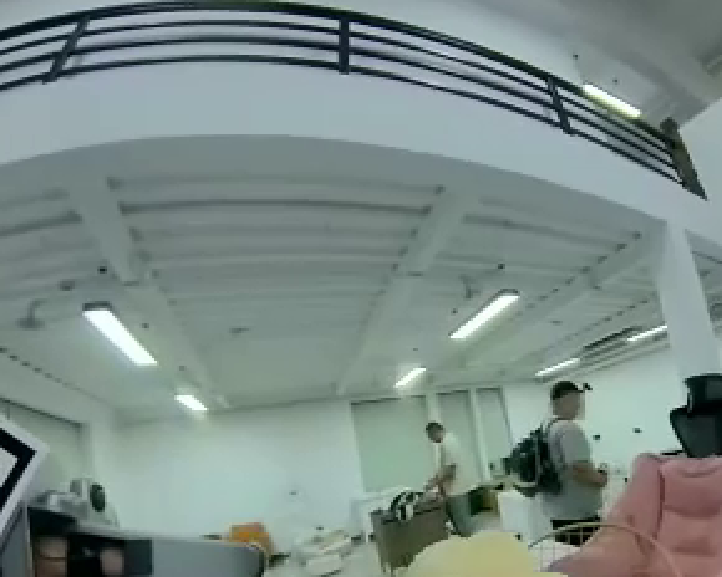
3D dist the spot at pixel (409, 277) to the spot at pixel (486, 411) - 3.8 m
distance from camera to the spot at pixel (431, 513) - 3.8 m
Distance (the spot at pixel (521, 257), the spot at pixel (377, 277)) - 1.3 m
